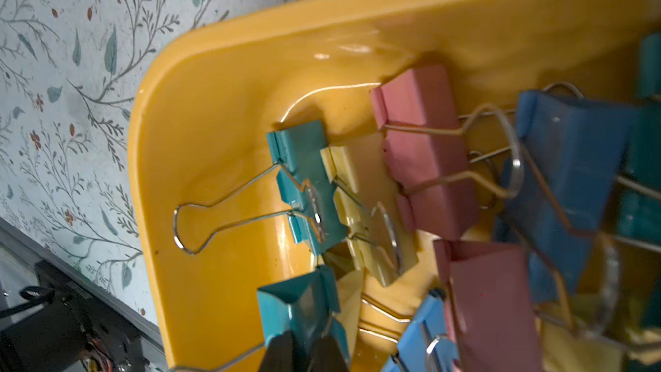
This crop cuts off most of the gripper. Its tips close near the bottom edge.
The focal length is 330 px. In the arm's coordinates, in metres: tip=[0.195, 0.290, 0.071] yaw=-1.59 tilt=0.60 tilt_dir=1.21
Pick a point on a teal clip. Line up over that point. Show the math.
Teal clip: at (298, 299)
Going straight down, the gripper lands at: (366, 279)
Gap right in the picture ≈ -0.001 m
Gap up in the picture ≈ 0.019 m (measured parallel to the ground, though from here the point appears below the landing spot)
Picture right, in the arm's axes = (cos(yaw), sin(yaw)) = (cos(-1.59), sin(-1.59)) = (-0.019, -1.000)
Picture up, in the arm's axes = (-sin(yaw), cos(yaw)) = (1.000, -0.019)
Move = gap right * picture right + gap up * picture up = -0.001 * (-0.019, -1.000) + 0.019 * (1.000, -0.019) = (0.019, 0.001) m
Target = tip + move = (0.195, 0.290) + (0.019, 0.001) = (0.214, 0.291) m
Distance to move = sqrt(0.019^2 + 0.001^2) = 0.019 m
Already lined up (within 0.02 m)? 0.019 < 0.02, so yes
